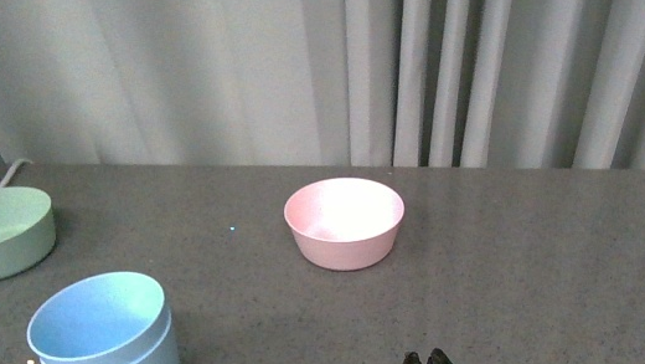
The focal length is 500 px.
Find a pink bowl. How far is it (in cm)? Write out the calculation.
Location: (342, 221)
Edges: (288, 224), (400, 224)
Size in pixels = 400 - 288 = 112 px
True size: about 11.2 cm
Depth = focal length * true size / size in pixels = 500 * 11.2 / 112 = 50.0 cm
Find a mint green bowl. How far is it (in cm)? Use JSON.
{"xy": [31, 241], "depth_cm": 48.0}
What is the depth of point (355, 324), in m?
0.43
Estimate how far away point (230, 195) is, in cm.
61.2
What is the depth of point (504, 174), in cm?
66.3
